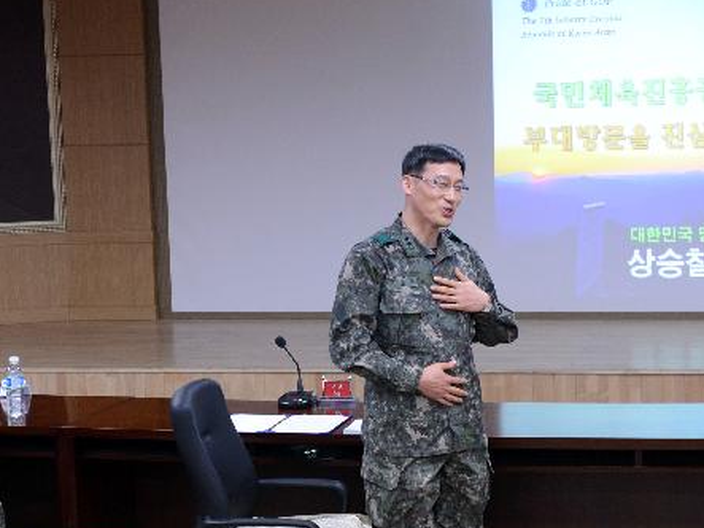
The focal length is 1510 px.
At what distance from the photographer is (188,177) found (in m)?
10.4

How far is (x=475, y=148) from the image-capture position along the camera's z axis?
984cm

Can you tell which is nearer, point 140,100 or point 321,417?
point 321,417

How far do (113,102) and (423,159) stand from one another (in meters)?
6.63

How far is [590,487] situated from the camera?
493 cm

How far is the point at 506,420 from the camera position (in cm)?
484

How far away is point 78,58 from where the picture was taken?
10475 mm

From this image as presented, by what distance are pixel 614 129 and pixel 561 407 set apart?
483 centimetres

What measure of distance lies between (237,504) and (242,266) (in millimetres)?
6089

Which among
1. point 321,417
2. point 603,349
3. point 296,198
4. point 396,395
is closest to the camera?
point 396,395

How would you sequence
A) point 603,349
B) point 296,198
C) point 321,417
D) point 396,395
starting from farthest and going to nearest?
point 296,198, point 603,349, point 321,417, point 396,395

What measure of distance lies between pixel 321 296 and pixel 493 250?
122 cm

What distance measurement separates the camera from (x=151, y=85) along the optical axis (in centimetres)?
1043

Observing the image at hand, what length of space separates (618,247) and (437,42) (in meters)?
1.78

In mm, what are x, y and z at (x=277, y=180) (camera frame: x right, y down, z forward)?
(-500, -560, 10225)

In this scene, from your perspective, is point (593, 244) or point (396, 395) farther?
point (593, 244)

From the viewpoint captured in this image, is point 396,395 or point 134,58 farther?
point 134,58

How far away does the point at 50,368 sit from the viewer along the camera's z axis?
27.5ft

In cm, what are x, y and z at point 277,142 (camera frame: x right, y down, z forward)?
(-50, -81, 1020)

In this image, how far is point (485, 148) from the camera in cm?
982

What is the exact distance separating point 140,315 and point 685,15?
164 inches

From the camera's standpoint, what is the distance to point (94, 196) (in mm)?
10555

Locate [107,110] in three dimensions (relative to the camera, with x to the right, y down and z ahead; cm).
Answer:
(-167, -105, 1048)
